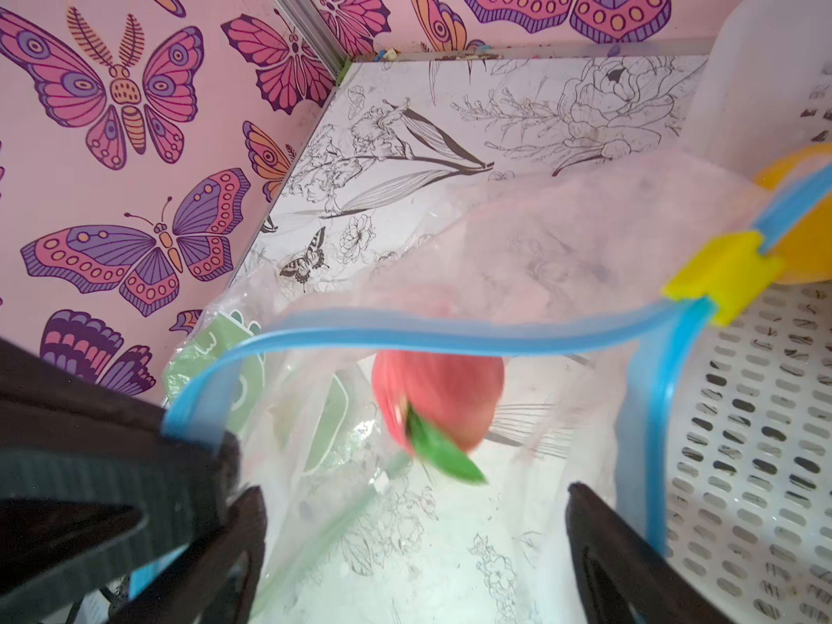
From the end effector fingertips to the white slotted basket at pixel (796,538) it is 9.5 inches.
